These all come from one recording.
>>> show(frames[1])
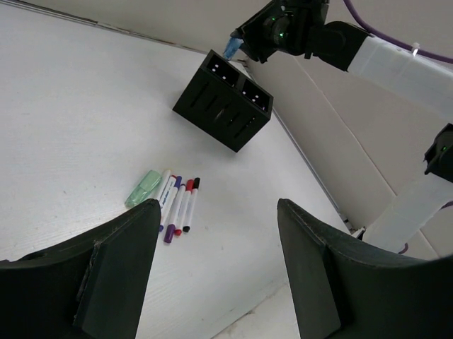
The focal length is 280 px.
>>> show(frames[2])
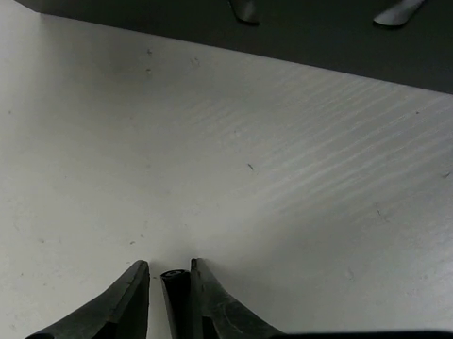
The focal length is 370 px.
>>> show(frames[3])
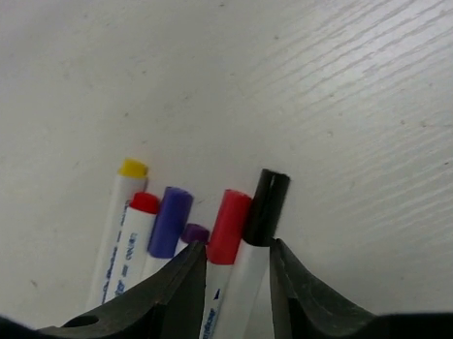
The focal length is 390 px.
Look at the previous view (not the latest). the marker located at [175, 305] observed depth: 6 inches
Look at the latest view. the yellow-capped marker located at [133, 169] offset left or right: 2 inches to the left
